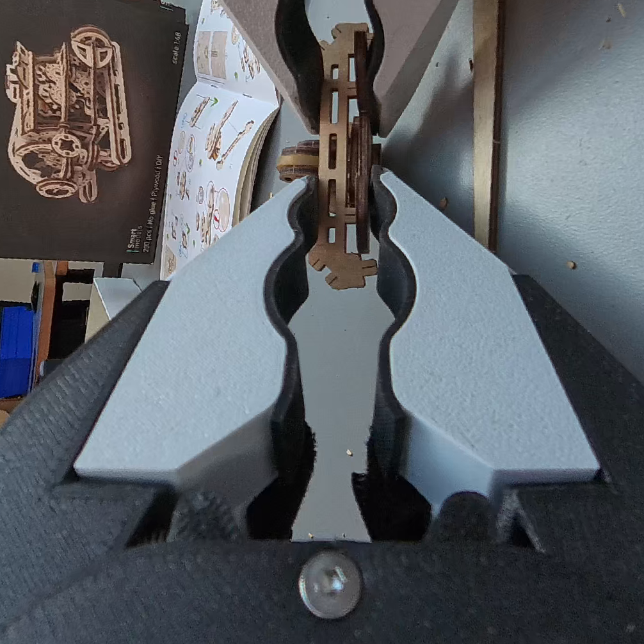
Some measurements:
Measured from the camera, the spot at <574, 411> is 2.9 in away.
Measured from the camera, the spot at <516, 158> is 4.6 in away.
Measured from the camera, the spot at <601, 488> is 2.6 in away.
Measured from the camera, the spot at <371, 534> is 6.6 in away.
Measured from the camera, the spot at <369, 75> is 4.8 in away.
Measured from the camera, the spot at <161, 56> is 14.0 in away.
